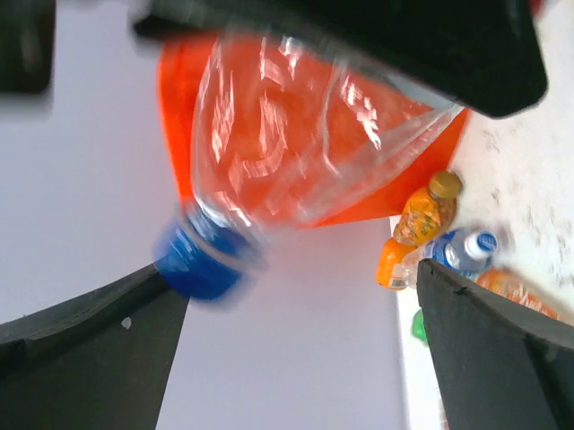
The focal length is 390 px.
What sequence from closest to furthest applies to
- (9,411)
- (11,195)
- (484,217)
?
(9,411)
(484,217)
(11,195)

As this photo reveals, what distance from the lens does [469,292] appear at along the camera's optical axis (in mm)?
100

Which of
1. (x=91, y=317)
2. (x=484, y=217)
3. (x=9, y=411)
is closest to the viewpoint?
(x=9, y=411)

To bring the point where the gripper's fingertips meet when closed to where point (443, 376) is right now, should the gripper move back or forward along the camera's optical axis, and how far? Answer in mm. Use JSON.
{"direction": "back", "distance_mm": 34}

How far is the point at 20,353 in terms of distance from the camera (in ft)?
0.220

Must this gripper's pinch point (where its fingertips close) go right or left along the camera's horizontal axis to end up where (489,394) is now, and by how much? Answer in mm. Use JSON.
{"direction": "right", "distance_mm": 40}

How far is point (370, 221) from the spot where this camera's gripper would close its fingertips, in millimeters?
682

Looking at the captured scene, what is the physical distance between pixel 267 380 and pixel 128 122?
22.36 inches

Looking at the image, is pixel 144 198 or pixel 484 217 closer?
pixel 484 217

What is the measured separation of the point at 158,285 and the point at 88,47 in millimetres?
802

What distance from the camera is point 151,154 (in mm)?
765

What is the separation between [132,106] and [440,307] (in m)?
0.772

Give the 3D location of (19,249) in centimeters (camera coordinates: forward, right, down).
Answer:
(72.4, -47.8, 6.2)

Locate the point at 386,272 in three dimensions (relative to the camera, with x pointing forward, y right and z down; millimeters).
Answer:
(688, 180, 104)

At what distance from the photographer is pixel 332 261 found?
31.28 inches

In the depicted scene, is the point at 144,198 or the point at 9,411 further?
the point at 144,198

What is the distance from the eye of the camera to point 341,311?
78.9 centimetres

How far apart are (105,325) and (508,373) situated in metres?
0.089

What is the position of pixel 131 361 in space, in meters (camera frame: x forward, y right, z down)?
(0.105, -0.041, 0.039)

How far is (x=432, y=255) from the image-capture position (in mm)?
499

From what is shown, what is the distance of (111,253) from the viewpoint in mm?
742

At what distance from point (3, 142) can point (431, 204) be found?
753 mm

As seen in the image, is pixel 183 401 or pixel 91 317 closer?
pixel 91 317

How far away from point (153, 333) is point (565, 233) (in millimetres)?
390

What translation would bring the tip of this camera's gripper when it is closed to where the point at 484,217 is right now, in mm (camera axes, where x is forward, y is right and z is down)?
(330, 248, -16)

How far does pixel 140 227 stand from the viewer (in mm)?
751

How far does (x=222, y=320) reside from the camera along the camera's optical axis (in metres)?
0.762
